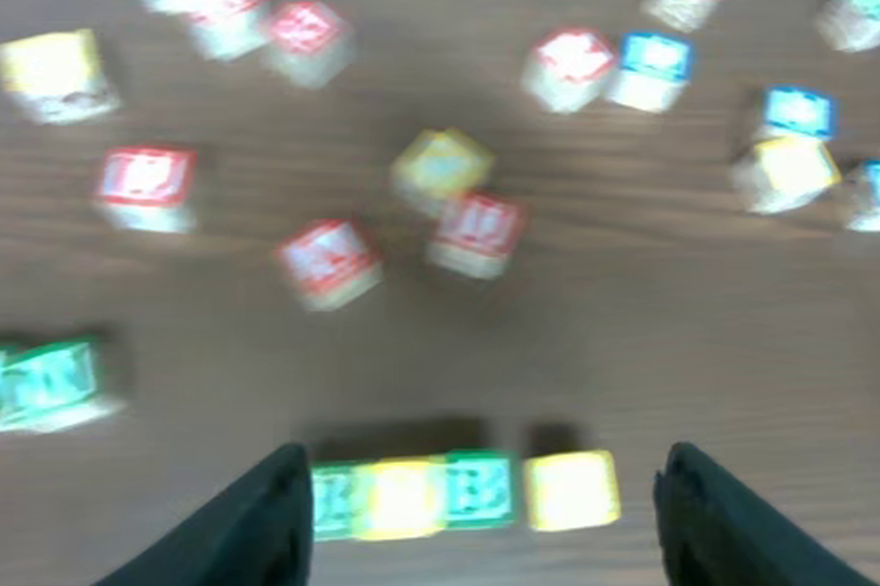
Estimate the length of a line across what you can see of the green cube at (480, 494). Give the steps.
True size ≈ 3.1 cm
Edges: (480, 451), (480, 528)
Size in the image = 528 - 451 = 77 px
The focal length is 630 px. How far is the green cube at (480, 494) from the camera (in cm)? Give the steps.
Distance from the camera = focal length · true size / size in the image = 630 · 3.1 / 77 = 25.4 cm
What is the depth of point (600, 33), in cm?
40.3
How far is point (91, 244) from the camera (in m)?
0.313
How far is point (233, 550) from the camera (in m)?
0.070
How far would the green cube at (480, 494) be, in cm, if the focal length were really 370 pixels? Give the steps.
Distance from the camera = focal length · true size / size in the image = 370 · 3.1 / 77 = 14.9 cm
